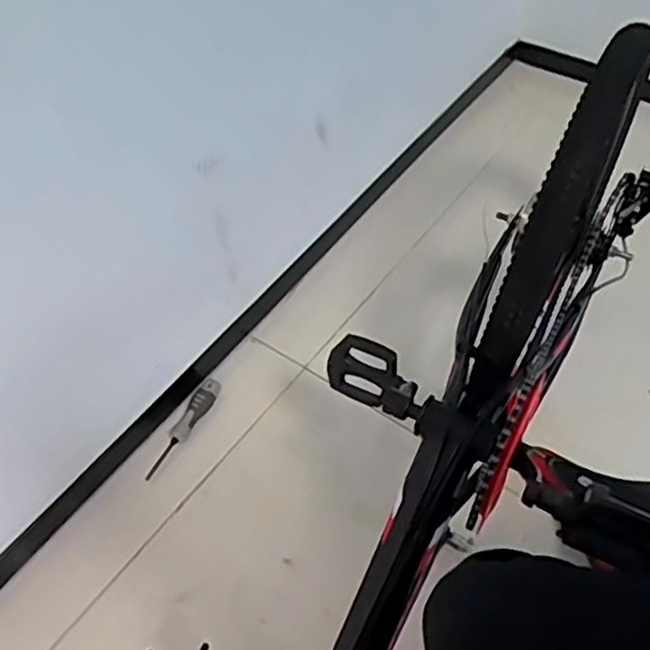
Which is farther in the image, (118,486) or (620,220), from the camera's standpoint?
(118,486)

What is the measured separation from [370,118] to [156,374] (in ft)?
1.881

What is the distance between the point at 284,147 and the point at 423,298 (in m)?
0.365

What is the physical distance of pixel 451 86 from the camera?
1.249 m

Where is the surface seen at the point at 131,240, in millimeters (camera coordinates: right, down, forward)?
(-309, -135, 1150)

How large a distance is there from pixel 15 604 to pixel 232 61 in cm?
89.4

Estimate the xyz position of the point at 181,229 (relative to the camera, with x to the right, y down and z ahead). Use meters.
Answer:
(-0.238, -0.158, 1.195)

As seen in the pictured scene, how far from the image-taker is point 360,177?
51.29 inches

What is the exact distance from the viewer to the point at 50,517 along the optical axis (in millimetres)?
1080

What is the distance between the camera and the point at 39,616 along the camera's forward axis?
38.73 inches

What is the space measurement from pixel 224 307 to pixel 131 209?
0.222m

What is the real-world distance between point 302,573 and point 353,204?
0.661 metres

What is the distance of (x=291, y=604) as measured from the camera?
38.58 inches

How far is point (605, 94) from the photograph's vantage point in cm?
106.3

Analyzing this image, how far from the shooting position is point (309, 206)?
1308 mm

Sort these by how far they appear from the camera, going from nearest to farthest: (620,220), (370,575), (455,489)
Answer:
1. (370,575)
2. (455,489)
3. (620,220)

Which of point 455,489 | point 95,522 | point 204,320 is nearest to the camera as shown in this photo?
point 455,489

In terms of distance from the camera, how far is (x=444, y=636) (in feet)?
1.622

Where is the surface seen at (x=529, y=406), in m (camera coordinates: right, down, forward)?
(0.187, 0.074, 0.656)

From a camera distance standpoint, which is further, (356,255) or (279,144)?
(356,255)

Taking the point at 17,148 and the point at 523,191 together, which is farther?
the point at 523,191

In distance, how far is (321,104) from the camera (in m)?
1.227

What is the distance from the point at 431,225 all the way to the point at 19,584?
0.896 meters
